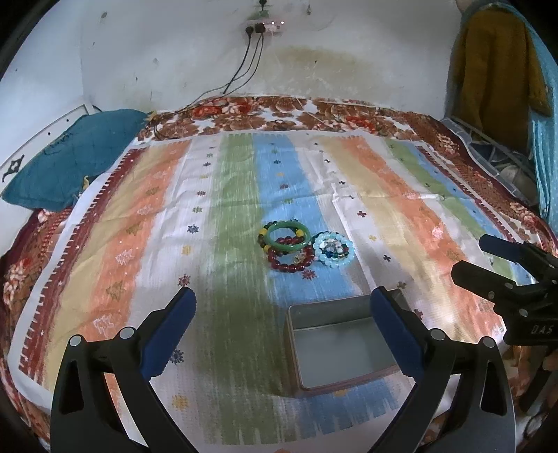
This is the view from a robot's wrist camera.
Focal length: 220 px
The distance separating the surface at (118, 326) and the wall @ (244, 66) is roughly 40 inches.
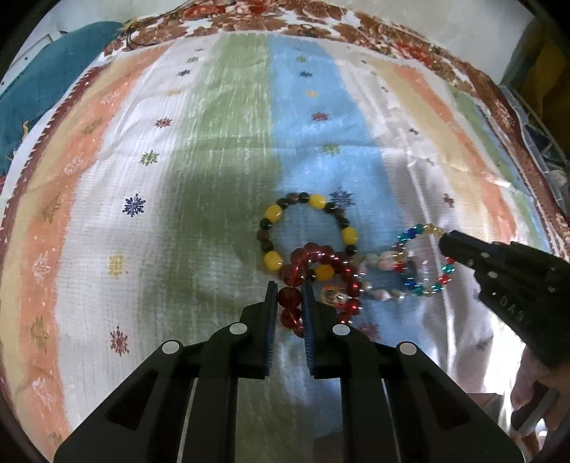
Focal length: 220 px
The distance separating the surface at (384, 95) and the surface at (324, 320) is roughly 14 inches.
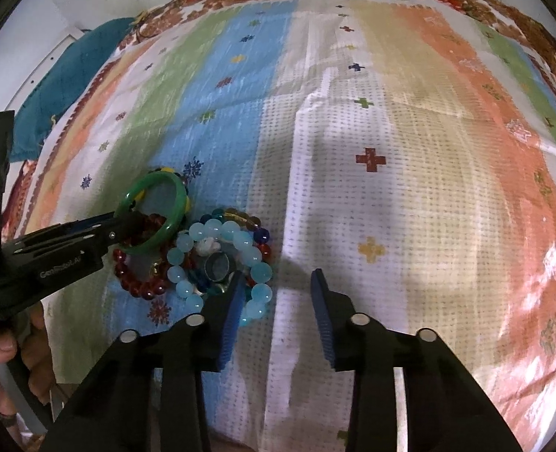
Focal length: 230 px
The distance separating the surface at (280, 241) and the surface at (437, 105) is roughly 7 inches.
